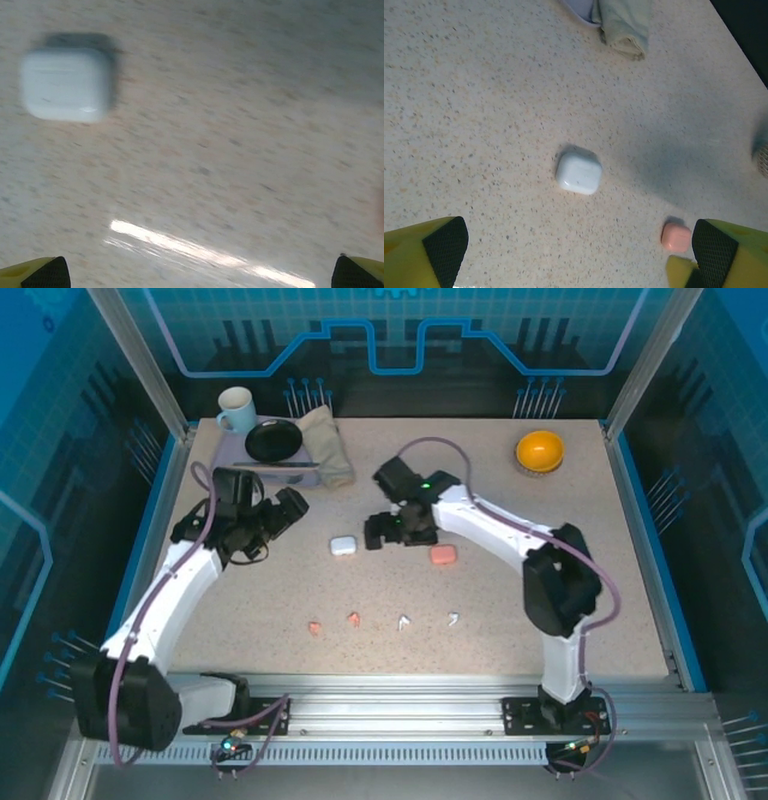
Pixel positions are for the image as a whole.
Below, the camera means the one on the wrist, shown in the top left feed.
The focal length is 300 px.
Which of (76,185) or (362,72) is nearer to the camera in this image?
(362,72)

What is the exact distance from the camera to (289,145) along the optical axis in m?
0.17

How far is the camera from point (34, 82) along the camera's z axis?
0.19 m

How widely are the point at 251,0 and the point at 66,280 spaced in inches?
6.35

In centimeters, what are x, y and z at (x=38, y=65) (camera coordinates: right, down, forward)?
(-9.3, -4.7, 18.5)

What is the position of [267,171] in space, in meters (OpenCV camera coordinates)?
(0.045, 0.017, 0.178)

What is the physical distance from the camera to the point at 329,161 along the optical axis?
0.17 m

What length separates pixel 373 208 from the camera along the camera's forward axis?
166 mm

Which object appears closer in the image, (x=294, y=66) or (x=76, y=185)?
(x=294, y=66)

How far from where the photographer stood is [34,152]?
8.42 inches

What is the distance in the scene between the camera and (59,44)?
0.20 metres

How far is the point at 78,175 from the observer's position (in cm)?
20.8

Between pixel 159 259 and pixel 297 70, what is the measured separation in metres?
0.15

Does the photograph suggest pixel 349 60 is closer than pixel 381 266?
No

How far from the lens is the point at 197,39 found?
178 millimetres

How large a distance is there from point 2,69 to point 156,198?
140mm

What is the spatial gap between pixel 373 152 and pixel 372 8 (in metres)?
0.07

